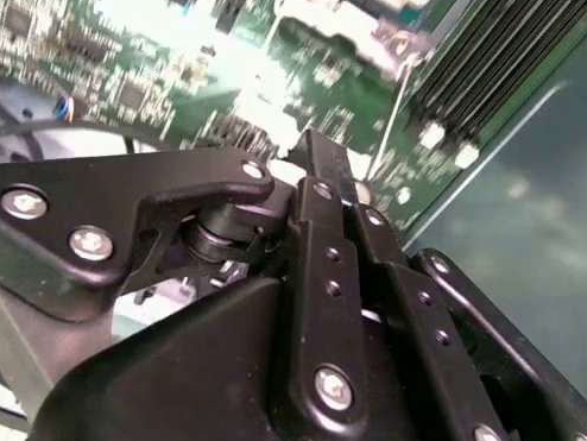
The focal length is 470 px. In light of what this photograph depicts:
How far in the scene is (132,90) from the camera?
0.225 metres

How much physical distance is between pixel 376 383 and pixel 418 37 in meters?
0.166

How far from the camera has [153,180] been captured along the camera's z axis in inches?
3.73

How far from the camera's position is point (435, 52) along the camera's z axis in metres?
0.209

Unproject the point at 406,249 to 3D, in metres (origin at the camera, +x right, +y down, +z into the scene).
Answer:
(0.063, 0.016, 0.264)

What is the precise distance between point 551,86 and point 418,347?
0.178m

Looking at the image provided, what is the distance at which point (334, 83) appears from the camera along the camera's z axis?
220 mm

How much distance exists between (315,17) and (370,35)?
0.025 meters

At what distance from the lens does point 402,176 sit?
0.249 metres

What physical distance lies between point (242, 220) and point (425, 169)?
0.158m

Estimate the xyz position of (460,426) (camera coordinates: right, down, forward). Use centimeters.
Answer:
(2.4, 3.0, 7.1)

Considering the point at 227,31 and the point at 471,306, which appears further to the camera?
the point at 227,31

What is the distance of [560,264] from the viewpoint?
243 millimetres

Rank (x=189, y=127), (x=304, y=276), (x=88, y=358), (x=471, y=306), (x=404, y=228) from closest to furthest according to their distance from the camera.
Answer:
(x=88, y=358) < (x=304, y=276) < (x=471, y=306) < (x=189, y=127) < (x=404, y=228)

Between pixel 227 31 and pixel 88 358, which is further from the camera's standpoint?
pixel 227 31

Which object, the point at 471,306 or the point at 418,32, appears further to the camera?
the point at 418,32

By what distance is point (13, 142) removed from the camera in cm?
26.0

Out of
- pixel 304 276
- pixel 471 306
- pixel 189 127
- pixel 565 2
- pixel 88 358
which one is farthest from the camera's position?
pixel 189 127

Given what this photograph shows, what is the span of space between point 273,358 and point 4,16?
216mm

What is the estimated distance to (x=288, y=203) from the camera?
0.412 feet

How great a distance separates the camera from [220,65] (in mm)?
216

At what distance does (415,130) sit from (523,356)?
130 millimetres

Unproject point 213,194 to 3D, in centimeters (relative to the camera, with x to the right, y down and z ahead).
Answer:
(-1.8, -0.6, 10.4)
